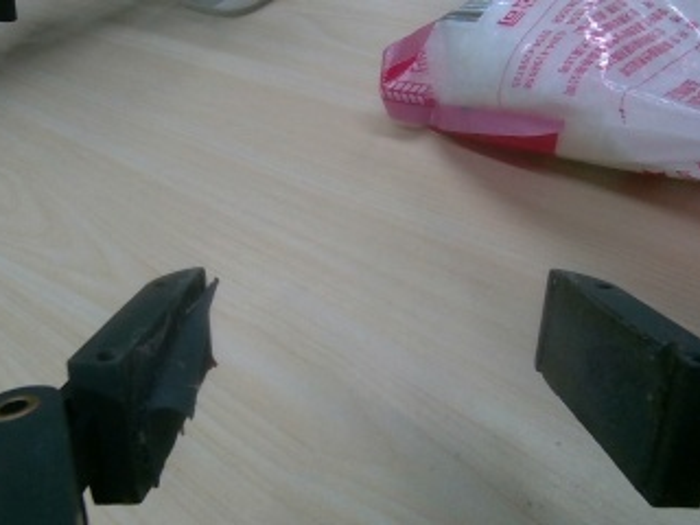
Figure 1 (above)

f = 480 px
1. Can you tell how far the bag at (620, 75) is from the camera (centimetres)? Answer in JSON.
{"estimate_cm": 14.0}
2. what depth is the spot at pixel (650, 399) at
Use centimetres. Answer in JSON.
{"estimate_cm": 7.1}
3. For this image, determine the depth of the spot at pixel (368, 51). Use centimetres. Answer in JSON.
{"estimate_cm": 25.8}
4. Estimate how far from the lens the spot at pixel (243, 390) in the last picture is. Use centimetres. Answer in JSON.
{"estimate_cm": 14.8}
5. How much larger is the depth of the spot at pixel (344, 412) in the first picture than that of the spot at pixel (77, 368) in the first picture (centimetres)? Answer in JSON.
{"estimate_cm": 7.8}
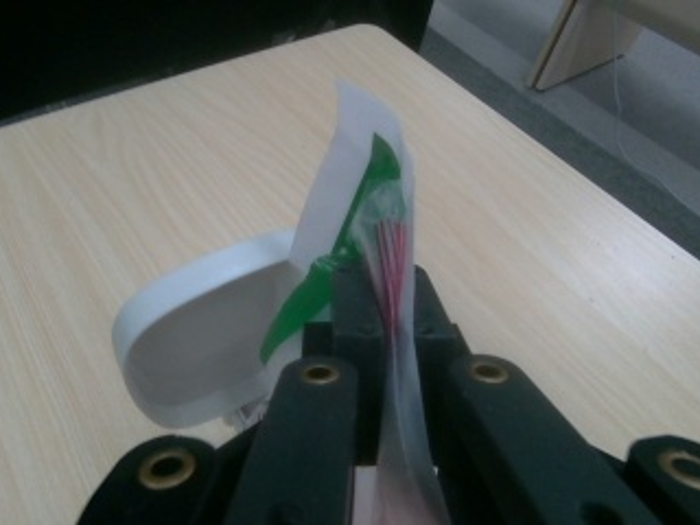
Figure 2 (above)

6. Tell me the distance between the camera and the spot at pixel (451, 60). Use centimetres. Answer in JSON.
{"estimate_cm": 172.1}
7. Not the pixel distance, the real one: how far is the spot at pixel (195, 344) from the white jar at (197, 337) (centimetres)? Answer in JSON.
{"estimate_cm": 0.3}
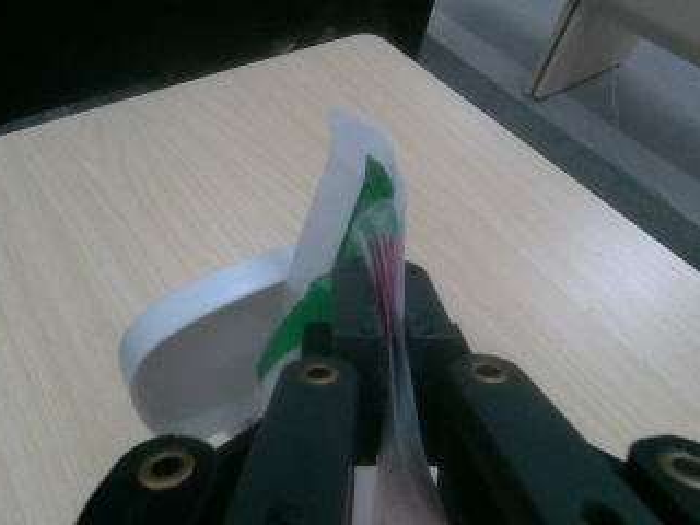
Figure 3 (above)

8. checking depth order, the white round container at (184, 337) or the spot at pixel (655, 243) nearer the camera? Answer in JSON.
{"estimate": "white round container at (184, 337)"}
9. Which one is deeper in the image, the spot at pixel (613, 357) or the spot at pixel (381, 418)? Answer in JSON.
{"estimate": "spot at pixel (613, 357)"}
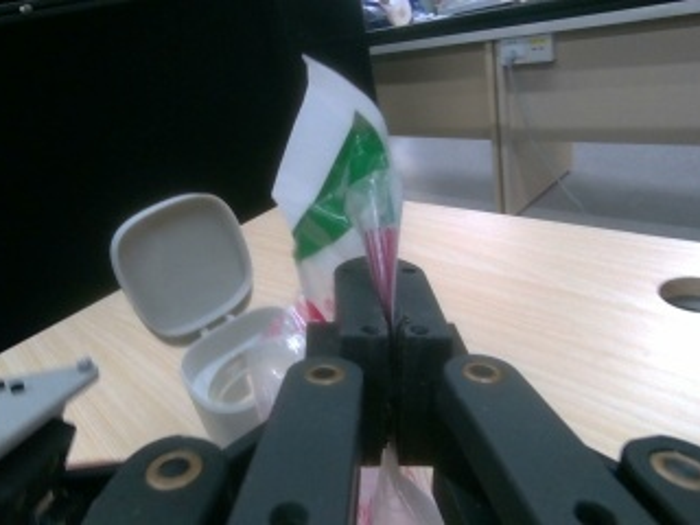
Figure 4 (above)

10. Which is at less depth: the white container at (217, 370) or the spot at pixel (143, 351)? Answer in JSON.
{"estimate": "white container at (217, 370)"}
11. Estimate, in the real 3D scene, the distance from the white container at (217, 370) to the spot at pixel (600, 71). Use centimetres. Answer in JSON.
{"estimate_cm": 155.9}
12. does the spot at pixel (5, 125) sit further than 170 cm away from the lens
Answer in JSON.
{"estimate": false}
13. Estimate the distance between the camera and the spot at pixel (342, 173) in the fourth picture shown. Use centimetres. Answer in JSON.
{"estimate_cm": 12.4}
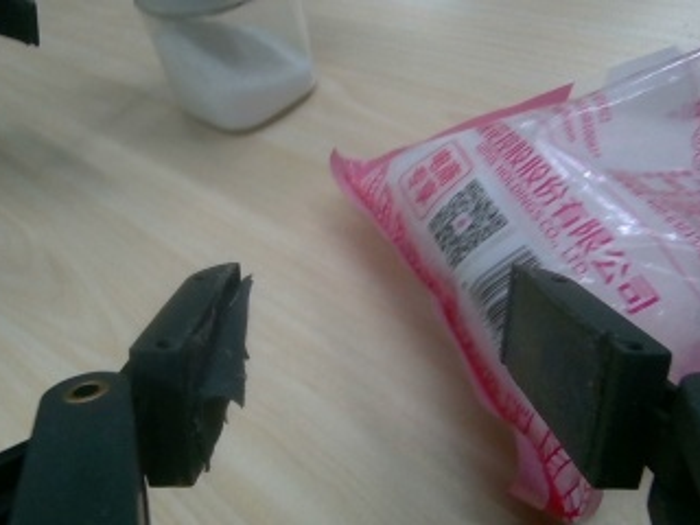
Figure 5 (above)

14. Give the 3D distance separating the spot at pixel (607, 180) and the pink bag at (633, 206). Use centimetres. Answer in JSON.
{"estimate_cm": 1.1}
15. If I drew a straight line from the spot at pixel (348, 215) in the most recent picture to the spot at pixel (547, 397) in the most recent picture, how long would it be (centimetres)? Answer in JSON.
{"estimate_cm": 14.5}
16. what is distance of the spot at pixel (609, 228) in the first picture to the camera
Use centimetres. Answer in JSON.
{"estimate_cm": 16.7}
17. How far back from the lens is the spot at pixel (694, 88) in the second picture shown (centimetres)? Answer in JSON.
{"estimate_cm": 179.9}
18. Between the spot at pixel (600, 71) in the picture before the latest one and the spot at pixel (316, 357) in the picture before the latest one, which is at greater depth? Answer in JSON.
{"estimate": "spot at pixel (600, 71) in the picture before the latest one"}
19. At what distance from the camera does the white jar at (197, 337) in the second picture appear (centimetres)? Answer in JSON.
{"estimate_cm": 13.7}
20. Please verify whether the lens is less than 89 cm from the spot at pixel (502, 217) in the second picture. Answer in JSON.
{"estimate": true}
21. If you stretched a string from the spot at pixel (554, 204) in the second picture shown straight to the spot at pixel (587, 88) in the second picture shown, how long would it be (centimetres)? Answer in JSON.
{"estimate_cm": 155.7}
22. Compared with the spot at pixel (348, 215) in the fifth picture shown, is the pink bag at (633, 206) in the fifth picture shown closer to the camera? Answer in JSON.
{"estimate": true}
